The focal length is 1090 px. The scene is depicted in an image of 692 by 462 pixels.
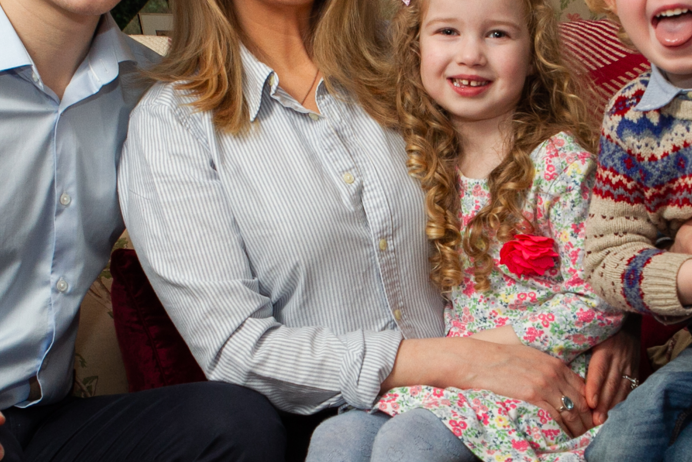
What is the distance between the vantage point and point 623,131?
1.27 m

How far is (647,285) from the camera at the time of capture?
121 cm

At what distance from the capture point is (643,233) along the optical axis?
1.29m

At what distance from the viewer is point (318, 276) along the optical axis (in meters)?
1.42

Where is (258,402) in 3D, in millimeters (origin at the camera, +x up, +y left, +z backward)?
(-202, 101, -1297)

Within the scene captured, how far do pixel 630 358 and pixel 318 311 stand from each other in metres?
0.42

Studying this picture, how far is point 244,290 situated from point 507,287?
1.15 feet

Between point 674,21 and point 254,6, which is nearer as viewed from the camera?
point 674,21

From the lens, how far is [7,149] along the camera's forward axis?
1358 millimetres

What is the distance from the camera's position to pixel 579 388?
1358 millimetres

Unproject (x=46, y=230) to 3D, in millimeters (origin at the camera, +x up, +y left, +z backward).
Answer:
(0, 371, -1399)

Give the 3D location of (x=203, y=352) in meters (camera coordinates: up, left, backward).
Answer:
(-0.15, 0.18, -1.38)

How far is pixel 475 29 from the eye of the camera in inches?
57.1

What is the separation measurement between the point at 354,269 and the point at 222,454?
0.33 meters

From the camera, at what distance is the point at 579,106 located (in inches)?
58.9

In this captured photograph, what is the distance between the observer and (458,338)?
1.38 meters

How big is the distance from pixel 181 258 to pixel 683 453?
0.65 meters

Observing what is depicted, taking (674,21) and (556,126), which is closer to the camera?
(674,21)

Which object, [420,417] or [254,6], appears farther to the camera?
[254,6]

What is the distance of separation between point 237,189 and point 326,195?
0.37ft

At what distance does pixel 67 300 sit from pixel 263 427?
1.09ft
